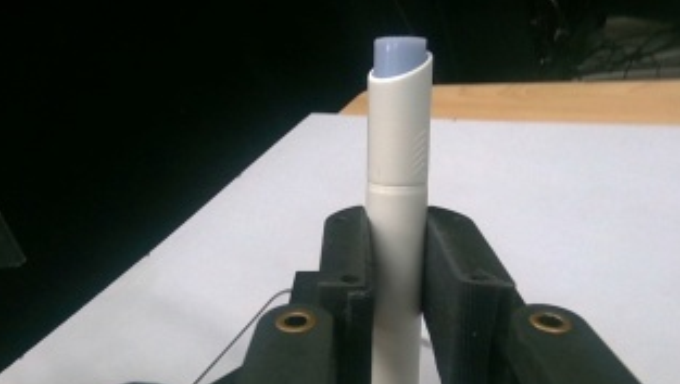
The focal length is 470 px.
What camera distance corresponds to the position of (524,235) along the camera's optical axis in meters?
0.29

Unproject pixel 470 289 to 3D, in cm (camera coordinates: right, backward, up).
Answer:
(1.9, -6.8, -1.4)

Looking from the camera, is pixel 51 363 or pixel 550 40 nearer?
pixel 51 363

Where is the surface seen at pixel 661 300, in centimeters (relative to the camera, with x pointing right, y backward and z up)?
(15.5, -22.2, -5.3)

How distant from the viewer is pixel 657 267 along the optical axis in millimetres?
238

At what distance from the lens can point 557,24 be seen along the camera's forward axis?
1725 mm

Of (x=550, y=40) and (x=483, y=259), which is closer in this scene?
(x=483, y=259)

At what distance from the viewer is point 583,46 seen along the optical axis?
1.84 m

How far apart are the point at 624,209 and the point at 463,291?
0.26m

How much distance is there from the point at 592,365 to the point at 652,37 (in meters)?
2.14

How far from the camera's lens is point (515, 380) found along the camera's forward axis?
6.5 cm

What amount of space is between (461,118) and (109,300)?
36.8 centimetres

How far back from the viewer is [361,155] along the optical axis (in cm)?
45.3

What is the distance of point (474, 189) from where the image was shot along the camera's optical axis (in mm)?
346

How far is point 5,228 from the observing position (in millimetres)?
192

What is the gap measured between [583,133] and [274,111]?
77.5 cm

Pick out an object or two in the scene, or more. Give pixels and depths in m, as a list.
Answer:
- white pen [396, 226]: 0.085 m

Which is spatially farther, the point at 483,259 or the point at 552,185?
the point at 552,185
